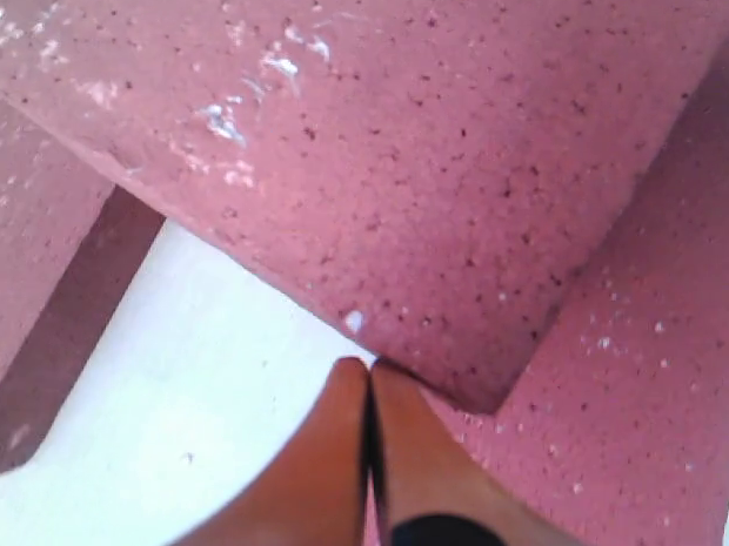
Measured from the camera, the surface at column 24, row 399 is 22.5 cm away.
In this photo, of the surface at column 146, row 490 and the surface at column 352, row 155, the more distant one is the surface at column 146, row 490.
The surface at column 393, row 379 and the surface at column 161, row 492 differ in depth, and the closer of them is the surface at column 393, row 379.
The distance separating the surface at column 393, row 379 and the surface at column 161, row 492 is roughly 17.7 cm.
The depth of the surface at column 629, row 40 is 10.7 cm.
The camera depth at the surface at column 221, row 170 is 10.7 cm.
